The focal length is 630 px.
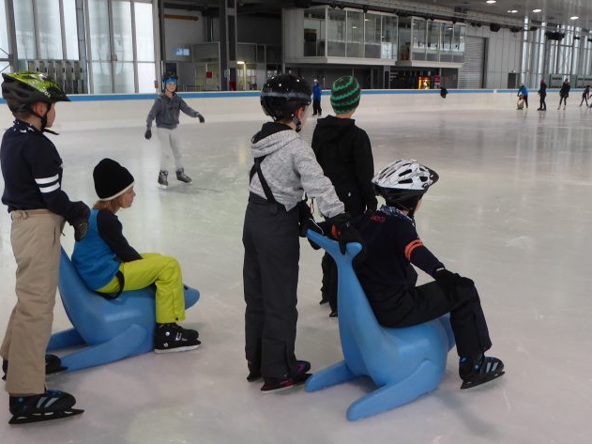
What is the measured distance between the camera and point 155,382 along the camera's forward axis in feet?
8.74

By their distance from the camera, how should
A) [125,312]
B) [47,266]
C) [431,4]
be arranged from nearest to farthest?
[47,266] → [125,312] → [431,4]

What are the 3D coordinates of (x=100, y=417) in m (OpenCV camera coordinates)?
(-0.74, 0.74, 2.39)

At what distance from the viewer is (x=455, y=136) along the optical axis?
14145mm

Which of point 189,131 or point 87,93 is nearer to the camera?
point 189,131

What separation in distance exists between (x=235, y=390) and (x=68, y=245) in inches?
111

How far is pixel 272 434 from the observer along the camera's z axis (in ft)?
7.38

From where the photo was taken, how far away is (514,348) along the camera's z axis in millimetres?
2954

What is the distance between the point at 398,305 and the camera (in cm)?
234

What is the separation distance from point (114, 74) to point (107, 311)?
1908 cm

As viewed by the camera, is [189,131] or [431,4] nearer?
[189,131]

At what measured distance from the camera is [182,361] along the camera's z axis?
286cm

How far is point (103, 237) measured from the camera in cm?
273

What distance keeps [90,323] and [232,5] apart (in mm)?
21765

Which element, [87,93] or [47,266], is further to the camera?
[87,93]

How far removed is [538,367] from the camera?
2755 millimetres

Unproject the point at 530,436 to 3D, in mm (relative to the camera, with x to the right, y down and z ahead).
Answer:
(828, 755, 2214)

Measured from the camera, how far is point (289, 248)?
2386 mm

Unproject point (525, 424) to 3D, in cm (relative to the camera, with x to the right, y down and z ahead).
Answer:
(84, 74, 229)

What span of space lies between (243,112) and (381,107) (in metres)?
6.72

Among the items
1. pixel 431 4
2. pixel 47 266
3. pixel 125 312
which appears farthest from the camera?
pixel 431 4

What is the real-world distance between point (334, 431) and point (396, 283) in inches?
22.8

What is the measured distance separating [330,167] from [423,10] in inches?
1127
